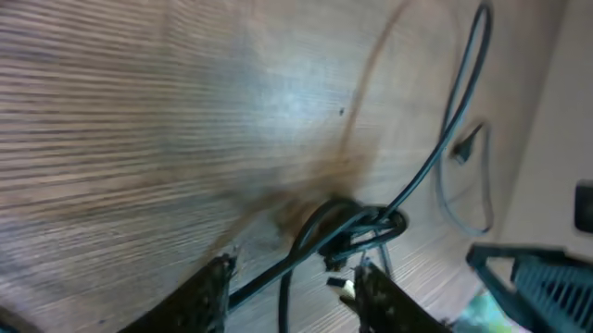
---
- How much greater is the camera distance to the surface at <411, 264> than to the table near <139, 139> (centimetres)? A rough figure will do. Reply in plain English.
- Roughly 26 cm.
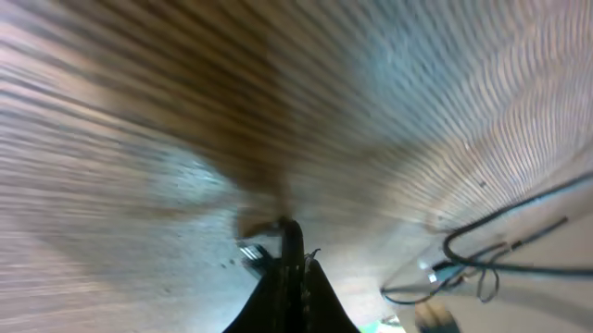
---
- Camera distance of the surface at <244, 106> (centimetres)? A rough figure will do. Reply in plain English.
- Estimated at 7 cm.
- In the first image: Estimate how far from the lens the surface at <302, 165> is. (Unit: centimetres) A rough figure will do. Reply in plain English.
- Around 19 cm.
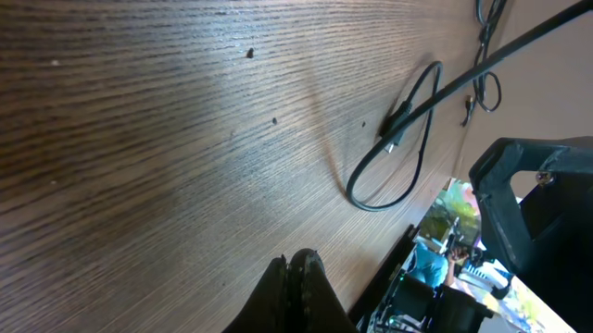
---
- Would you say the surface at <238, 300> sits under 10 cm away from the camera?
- No
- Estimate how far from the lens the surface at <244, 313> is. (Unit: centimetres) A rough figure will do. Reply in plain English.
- Roughly 6 cm.
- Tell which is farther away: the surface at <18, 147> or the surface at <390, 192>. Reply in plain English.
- The surface at <390, 192>, it's more distant.
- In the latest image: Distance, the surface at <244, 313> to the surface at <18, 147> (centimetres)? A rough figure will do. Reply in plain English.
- Best guess: 7 cm.
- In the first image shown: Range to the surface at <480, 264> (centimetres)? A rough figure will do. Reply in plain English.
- It's roughly 22 cm from the lens.
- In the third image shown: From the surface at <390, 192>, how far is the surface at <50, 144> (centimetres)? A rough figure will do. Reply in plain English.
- The distance is about 36 cm.
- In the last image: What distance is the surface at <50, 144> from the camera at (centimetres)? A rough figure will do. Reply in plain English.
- Its depth is about 8 cm.
